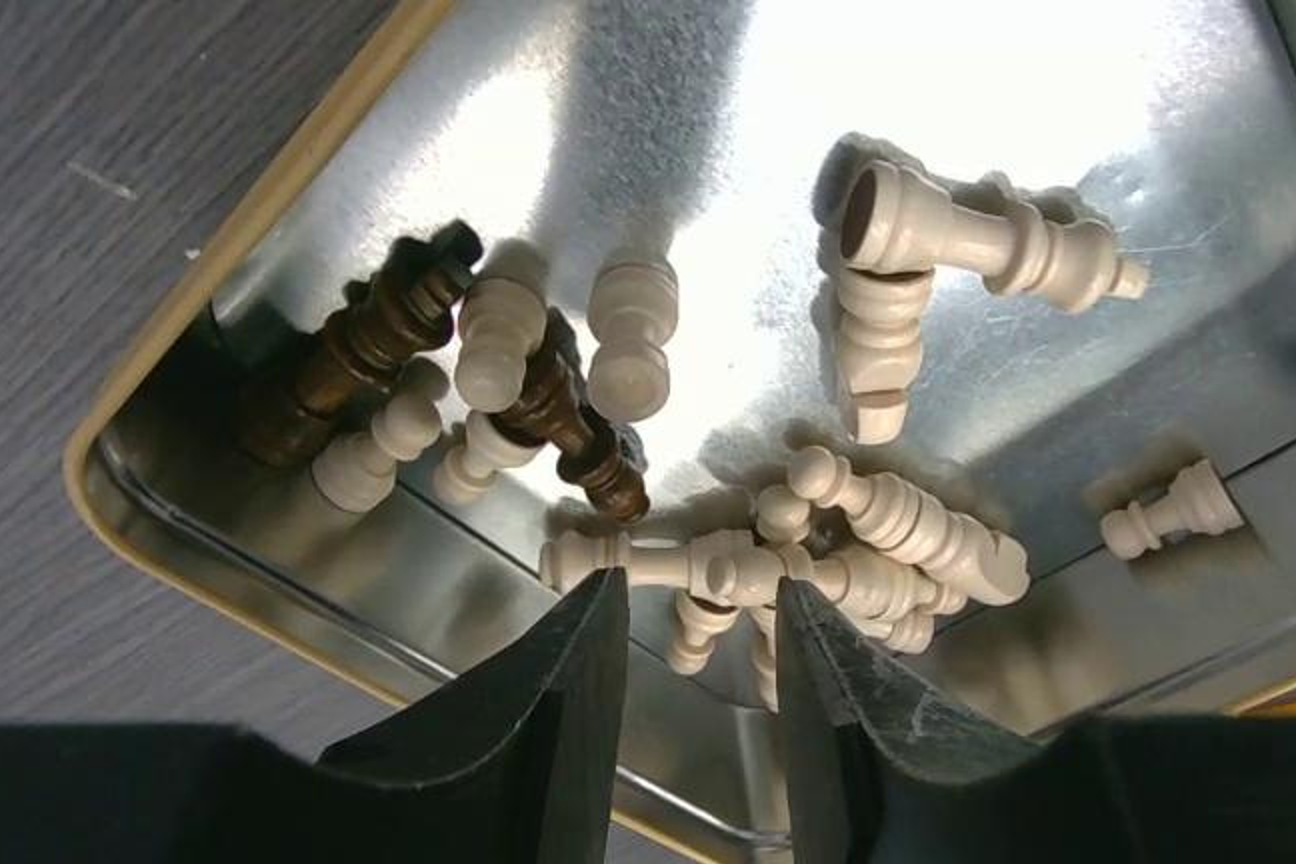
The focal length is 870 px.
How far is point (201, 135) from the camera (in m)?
0.148
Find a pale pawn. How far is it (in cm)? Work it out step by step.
Location: (1197, 509)
Opposite edges: (1110, 549), (1226, 490)
Span in the image = √((1226 − 1110)² + (549 − 490)²) = 130 px
Physical span ≈ 2.7 cm
Depth = focal length × physical span ÷ span in the image = 870 × 2.7 ÷ 130 = 18.1 cm
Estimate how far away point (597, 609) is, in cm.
12.1
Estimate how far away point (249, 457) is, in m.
0.165
